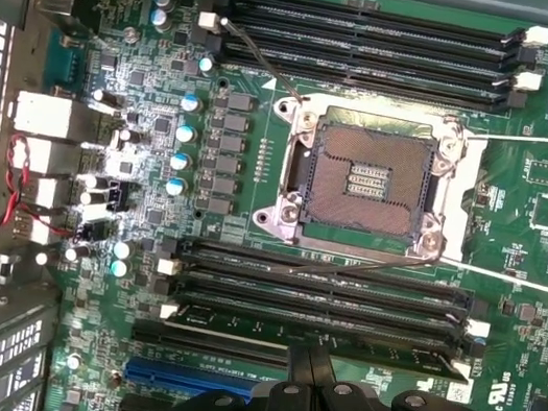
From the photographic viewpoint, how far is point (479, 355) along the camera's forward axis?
19.0cm

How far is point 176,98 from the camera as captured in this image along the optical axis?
208 millimetres

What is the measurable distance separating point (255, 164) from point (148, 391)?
0.133 m

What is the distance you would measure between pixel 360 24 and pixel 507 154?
0.320 feet

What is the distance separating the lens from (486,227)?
0.205 metres

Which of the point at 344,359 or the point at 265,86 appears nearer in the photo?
the point at 344,359

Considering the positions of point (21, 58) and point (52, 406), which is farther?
point (52, 406)

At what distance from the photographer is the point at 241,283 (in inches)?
8.32

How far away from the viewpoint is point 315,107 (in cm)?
20.4

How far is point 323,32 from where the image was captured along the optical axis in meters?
0.200

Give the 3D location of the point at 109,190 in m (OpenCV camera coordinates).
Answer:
(-0.086, -0.008, 0.214)

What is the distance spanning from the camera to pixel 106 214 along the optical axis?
21.4 cm

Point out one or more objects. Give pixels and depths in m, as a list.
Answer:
- silver processor socket (371,179): 0.206 m

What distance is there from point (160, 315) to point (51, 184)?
8.2cm

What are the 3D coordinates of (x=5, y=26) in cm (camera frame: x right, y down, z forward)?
(-11.2, -7.5, 17.0)

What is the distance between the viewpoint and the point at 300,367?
0.409 feet

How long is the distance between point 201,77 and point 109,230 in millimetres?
92
